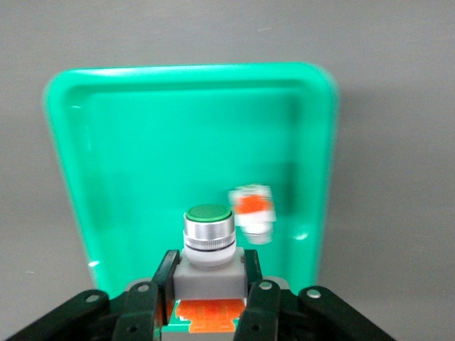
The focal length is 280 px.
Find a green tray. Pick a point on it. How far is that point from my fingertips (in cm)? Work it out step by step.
Where the fingertips would meet: pixel (212, 277), depth ≈ 16.4 cm
Green tray: pixel (155, 141), depth ≈ 29.1 cm
Forward = object depth - fingertip depth = 29.1 - 16.4 = 12.7 cm
Right of the fingertips ≈ -6.8 cm
Down from the fingertips ≈ -9.6 cm
Straight-line distance = √(forward² + right² + down²) = √(12.7² + (-6.8)² + (-9.6)²) = 17.3 cm
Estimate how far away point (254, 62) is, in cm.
25.9
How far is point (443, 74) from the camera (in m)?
0.26
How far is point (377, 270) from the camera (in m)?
0.36
